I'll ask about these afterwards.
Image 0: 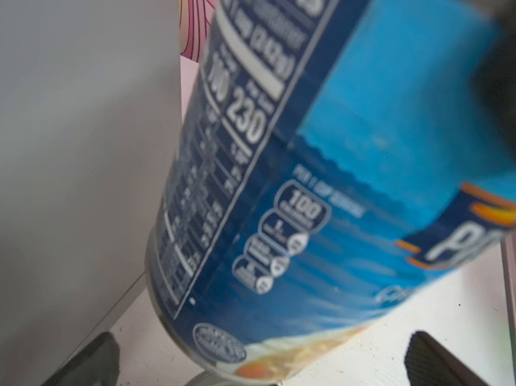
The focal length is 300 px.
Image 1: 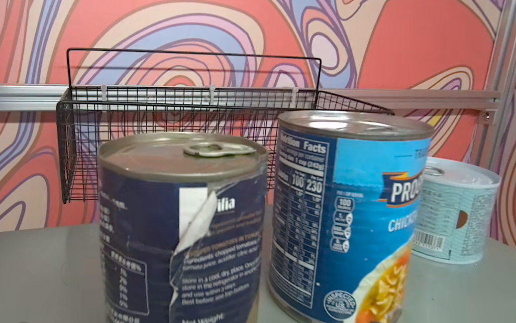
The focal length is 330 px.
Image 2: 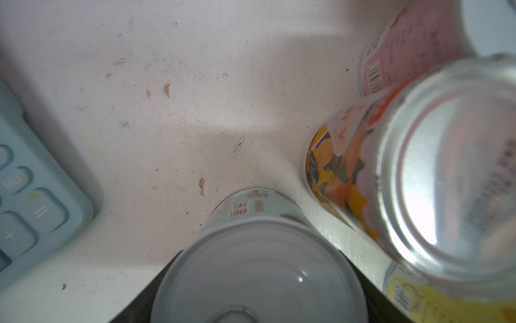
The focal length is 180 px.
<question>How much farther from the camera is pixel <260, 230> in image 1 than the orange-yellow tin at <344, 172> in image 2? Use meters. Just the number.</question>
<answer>0.071</answer>
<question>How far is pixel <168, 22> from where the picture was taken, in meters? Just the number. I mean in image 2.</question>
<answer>0.117</answer>
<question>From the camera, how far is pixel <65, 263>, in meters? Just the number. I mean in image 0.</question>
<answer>0.187</answer>
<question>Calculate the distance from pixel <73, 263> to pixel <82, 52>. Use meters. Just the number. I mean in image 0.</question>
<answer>0.124</answer>
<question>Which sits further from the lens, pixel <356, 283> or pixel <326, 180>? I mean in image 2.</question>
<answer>pixel <326, 180></answer>
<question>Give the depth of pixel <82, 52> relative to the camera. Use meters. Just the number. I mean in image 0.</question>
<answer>0.135</answer>
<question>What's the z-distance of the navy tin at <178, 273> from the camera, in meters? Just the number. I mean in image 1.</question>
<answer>0.119</answer>
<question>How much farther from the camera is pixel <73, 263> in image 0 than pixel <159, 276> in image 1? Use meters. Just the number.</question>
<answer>0.075</answer>
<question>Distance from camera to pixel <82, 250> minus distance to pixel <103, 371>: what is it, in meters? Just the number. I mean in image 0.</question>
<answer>0.103</answer>
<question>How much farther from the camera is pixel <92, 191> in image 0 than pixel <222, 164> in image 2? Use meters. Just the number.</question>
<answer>0.060</answer>
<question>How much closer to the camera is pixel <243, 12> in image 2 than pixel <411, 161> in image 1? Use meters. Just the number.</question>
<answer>0.070</answer>
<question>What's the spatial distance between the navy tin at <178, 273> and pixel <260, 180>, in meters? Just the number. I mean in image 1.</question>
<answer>0.045</answer>
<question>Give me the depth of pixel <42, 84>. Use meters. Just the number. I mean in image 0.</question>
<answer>0.126</answer>
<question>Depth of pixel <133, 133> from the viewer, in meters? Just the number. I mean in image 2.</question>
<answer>0.118</answer>
